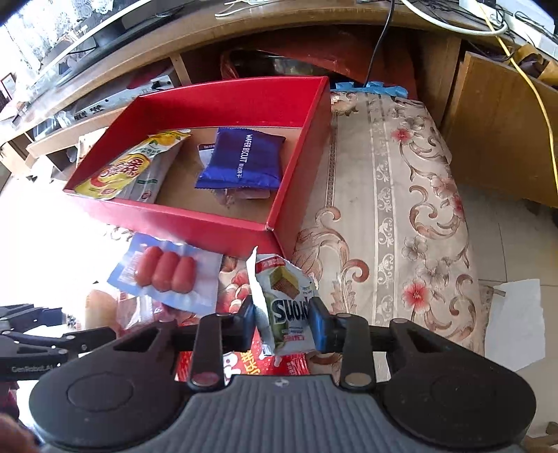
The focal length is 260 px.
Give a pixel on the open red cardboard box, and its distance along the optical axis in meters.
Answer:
[195, 218], 0.167 meters

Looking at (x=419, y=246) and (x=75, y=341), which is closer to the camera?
(x=75, y=341)

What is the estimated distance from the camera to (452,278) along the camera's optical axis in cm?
18.0

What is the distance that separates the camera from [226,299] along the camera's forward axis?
0.211 m

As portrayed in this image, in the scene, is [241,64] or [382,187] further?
[241,64]

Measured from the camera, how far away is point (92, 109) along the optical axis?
38.9 cm

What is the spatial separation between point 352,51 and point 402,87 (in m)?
0.099

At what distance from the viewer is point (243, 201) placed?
25.1cm

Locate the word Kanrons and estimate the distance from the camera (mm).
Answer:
[288,306], 127 mm

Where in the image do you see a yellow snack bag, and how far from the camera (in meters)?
(122, 170), 0.225 meters

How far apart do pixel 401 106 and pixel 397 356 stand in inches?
11.78

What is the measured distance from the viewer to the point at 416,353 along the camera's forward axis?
6.4 cm

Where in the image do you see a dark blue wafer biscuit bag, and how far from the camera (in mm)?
(244, 156), 238 mm

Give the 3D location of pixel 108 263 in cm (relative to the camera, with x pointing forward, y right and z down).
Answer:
(25.0, -19.8, 2.5)

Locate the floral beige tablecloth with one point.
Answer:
(400, 209)

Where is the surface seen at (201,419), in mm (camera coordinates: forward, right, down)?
(42, -16, 36)

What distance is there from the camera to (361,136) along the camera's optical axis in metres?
0.262

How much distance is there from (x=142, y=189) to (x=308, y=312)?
0.237 m

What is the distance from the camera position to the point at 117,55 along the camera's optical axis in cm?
32.5

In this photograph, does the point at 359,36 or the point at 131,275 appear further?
the point at 359,36

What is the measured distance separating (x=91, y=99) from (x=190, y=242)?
1.626 ft

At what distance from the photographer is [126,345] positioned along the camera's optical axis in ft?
0.224
